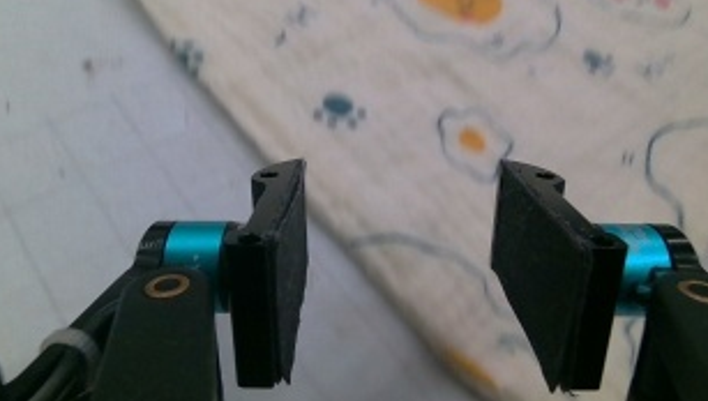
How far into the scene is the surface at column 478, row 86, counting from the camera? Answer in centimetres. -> About 19.2 centimetres.
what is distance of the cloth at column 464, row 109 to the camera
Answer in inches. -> About 7.2 inches.
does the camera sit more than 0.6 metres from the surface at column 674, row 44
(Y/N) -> N.
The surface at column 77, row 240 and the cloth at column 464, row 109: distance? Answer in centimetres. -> About 13.2 centimetres.
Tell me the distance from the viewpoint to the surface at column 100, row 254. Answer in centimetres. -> About 13.1 centimetres.
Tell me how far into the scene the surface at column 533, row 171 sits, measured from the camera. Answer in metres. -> About 0.097 metres.
